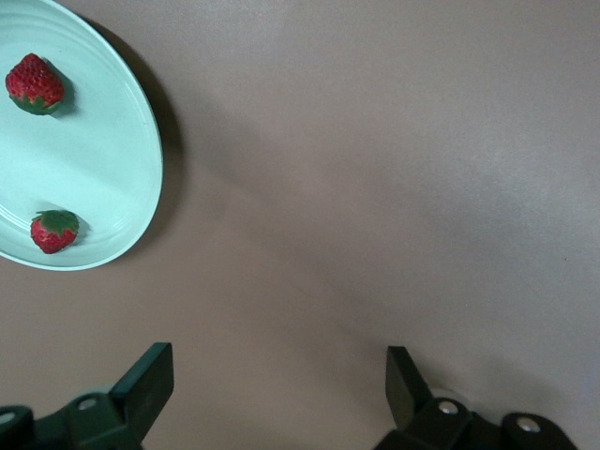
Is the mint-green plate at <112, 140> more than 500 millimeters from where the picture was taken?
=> no
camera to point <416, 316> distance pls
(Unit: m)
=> 0.316
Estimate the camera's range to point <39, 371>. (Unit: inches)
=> 14.7
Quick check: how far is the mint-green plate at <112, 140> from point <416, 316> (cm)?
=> 28.5
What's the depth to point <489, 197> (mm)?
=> 273
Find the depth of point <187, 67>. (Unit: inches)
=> 10.0
